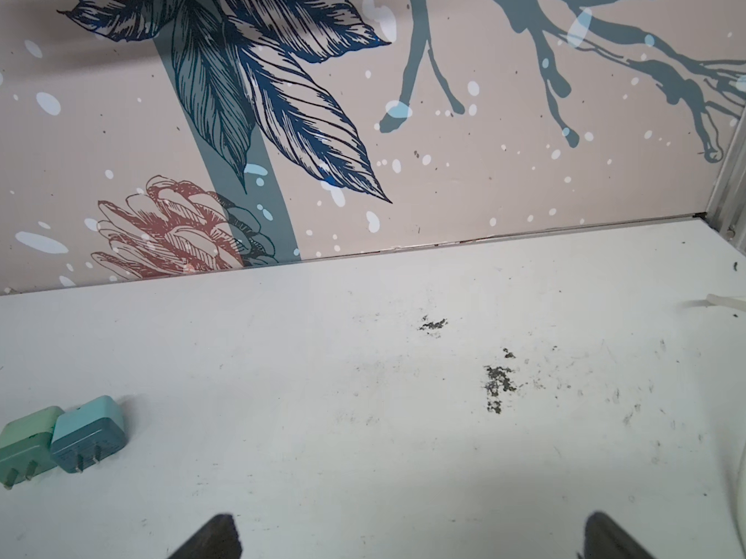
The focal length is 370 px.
Along the gripper's pointing direction, how far is the fingertip plane from the blue plug near x=89, y=437?
159 mm
How deep is the green plug near x=20, y=458 relative to the fingertips, in the gripper's pointing direction?
151 mm
The blue plug near x=89, y=437 on the left side of the tool? Write 1 for yes and 0 for no.
1
Would the gripper have to move left or right to meet the green plug near x=20, y=458?
left
